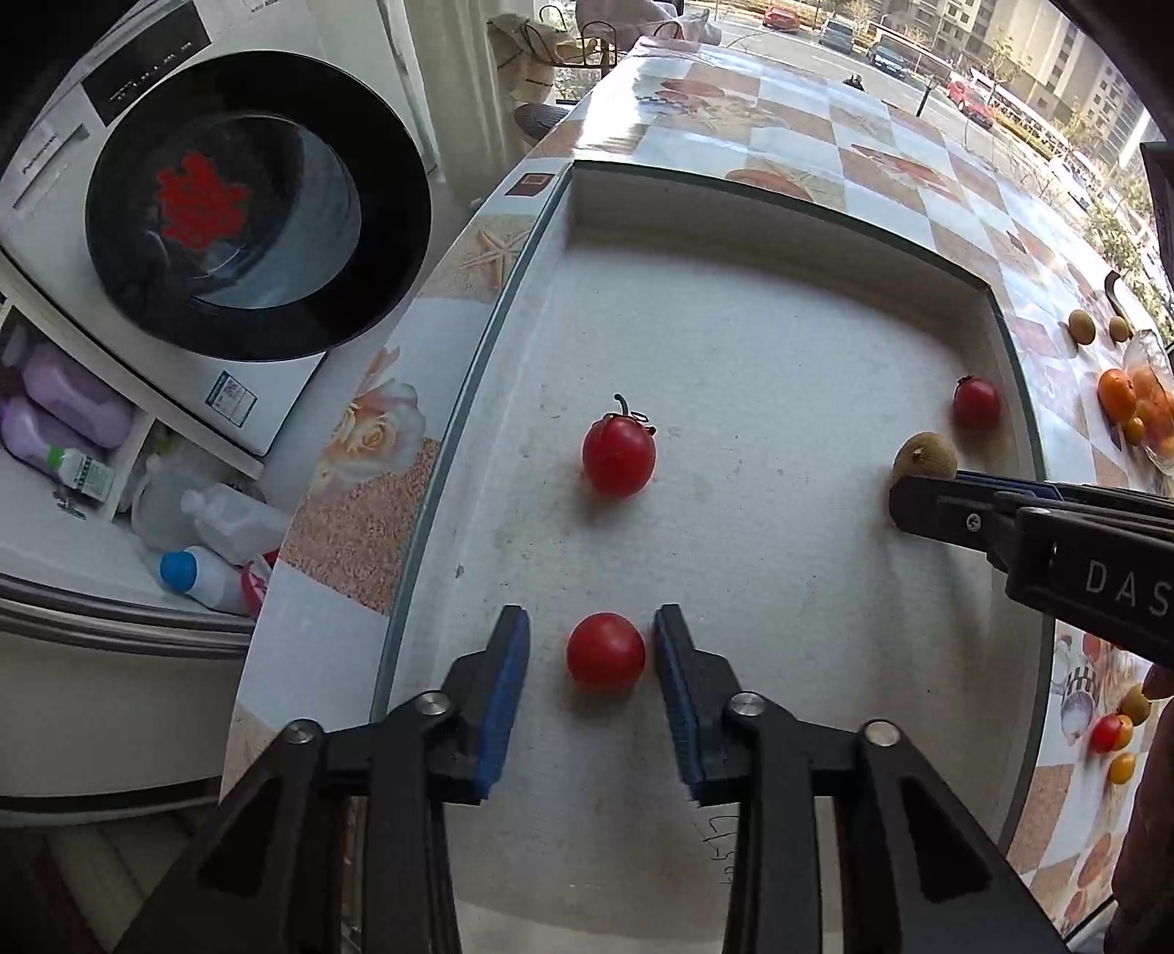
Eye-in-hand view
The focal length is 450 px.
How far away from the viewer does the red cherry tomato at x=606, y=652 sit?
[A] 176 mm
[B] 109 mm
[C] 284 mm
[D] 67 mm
[B] 109 mm
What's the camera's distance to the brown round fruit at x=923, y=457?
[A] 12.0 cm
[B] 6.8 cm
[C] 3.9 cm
[A] 12.0 cm
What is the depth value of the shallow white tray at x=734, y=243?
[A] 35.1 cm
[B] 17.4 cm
[B] 17.4 cm
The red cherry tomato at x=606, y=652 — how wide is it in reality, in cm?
2.0 cm
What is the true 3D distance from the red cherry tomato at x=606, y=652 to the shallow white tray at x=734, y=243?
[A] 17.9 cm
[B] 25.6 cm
[A] 17.9 cm
